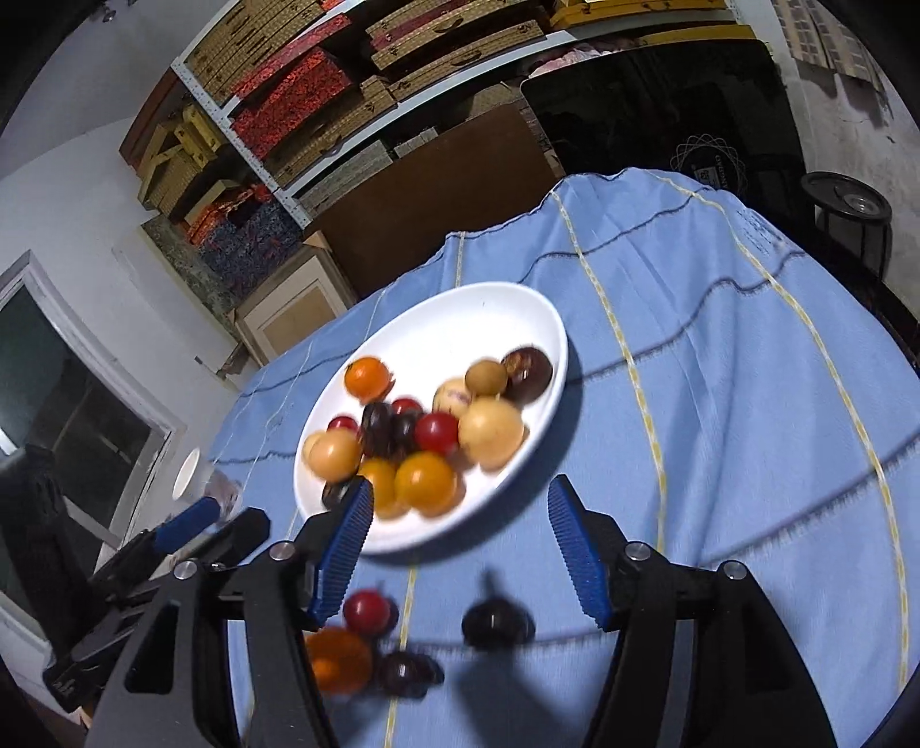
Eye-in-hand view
How does the tan round fruit at column 487, row 377 compare with the dark fruit at column 493, row 624 in distance from the camera? Choose closer or farther.
A: farther
B: closer
A
If the red tomato at column 436, row 430 were pushed to the dark fruit at column 493, row 624, would it move closer to the viewer or farther from the viewer?
A: farther
B: closer
B
If the gripper fingers can only open to 40 mm, is the red tomato at column 436, row 430 too wide to fit between them?
A: Yes
B: No
B
In the camera image, is the red tomato at column 436, row 430 up or down from the dark fruit at column 493, row 624?
A: up
B: down
A
